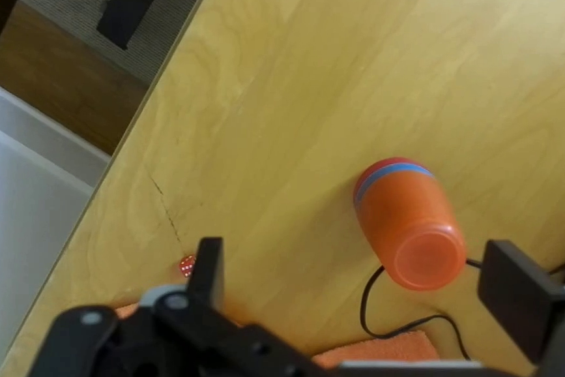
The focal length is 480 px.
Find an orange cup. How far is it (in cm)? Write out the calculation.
Location: (401, 204)
Edges: (370, 244), (449, 204)
Size in the image = √((449 − 370)² + (244 − 204)²) = 89 px
Physical size ≈ 6.4 cm
Depth = focal length × physical size / size in the image = 480 × 6.4 / 89 = 34.5 cm
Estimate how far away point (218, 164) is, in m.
0.438
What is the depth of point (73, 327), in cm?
10.2
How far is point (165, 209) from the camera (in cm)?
46.1
